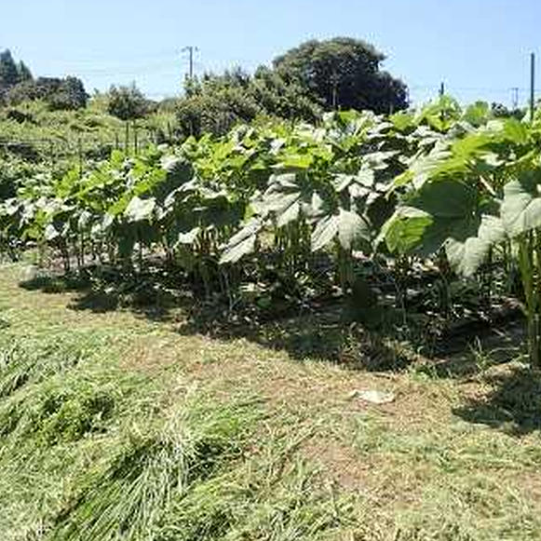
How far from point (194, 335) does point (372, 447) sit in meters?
1.81

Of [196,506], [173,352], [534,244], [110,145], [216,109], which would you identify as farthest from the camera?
[216,109]

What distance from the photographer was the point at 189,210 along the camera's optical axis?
15.5ft

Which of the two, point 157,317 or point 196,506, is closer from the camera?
point 196,506

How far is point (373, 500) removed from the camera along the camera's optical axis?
8.24 feet

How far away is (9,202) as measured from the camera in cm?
667

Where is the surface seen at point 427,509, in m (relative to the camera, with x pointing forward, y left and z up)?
(2.42, -0.43, -0.65)

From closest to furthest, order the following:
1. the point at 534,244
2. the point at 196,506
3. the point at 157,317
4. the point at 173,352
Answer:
the point at 196,506
the point at 534,244
the point at 173,352
the point at 157,317

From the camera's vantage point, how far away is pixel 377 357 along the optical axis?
12.6 feet

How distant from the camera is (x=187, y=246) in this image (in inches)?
206

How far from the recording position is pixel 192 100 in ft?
91.8

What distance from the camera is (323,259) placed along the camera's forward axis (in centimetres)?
575

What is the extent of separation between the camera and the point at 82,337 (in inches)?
177

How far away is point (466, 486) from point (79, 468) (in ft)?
4.96

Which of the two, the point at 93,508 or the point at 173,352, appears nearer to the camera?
the point at 93,508

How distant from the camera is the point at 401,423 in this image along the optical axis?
3039mm

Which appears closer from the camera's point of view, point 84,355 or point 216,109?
point 84,355

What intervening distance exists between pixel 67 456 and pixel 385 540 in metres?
1.57

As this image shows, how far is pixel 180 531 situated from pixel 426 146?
2.13 meters

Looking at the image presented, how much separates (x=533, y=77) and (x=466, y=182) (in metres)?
1.58

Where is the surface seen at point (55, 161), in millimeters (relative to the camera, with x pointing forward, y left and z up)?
(13954, 3355, 1699)

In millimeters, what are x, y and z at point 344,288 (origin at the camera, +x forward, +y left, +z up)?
(4465, -367, -88)

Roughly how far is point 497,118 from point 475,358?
1032 millimetres
